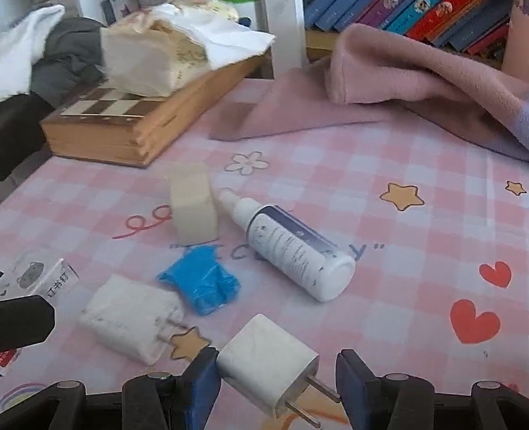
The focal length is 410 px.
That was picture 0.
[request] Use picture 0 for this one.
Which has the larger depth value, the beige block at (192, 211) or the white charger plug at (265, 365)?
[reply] the beige block
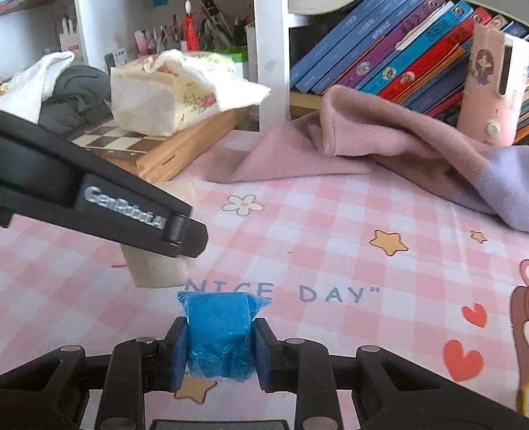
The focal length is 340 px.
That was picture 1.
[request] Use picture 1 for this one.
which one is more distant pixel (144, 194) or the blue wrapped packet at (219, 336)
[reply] the blue wrapped packet at (219, 336)
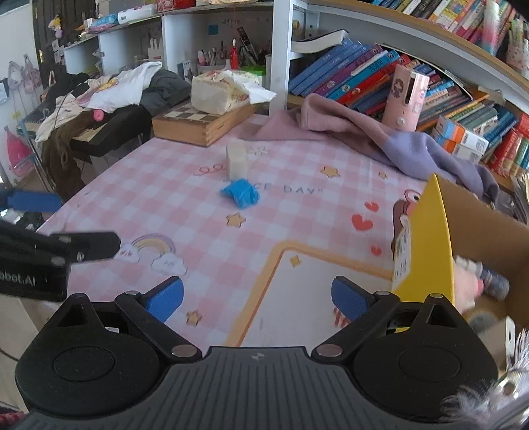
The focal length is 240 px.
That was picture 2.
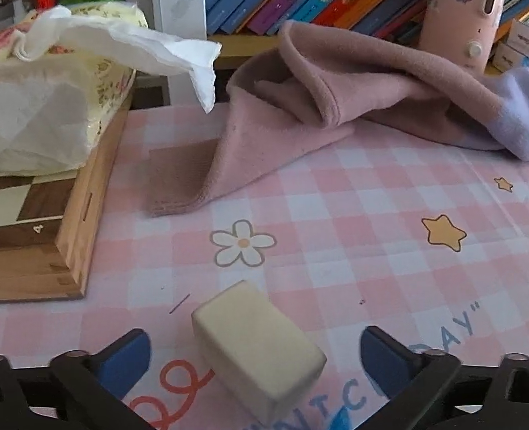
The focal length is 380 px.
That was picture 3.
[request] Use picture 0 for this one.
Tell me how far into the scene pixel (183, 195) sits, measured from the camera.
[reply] 29.5 centimetres
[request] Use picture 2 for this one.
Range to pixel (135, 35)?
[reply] 81.2 centimetres
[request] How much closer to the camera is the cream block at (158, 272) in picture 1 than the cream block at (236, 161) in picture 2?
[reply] 20.5 centimetres
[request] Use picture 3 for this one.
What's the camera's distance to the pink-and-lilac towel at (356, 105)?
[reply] 27.2 centimetres
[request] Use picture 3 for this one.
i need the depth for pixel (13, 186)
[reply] 19.0 centimetres
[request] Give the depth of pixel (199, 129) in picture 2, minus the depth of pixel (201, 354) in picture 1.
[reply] 32.9 centimetres
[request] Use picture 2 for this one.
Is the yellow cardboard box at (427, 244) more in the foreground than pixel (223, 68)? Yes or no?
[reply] yes
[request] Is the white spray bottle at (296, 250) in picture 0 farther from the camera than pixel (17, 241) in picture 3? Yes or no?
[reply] yes
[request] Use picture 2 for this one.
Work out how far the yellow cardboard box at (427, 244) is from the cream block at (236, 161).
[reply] 28.2 centimetres
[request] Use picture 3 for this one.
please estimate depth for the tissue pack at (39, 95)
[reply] 15.9 centimetres
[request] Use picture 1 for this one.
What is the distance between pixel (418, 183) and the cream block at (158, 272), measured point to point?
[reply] 32.2 centimetres
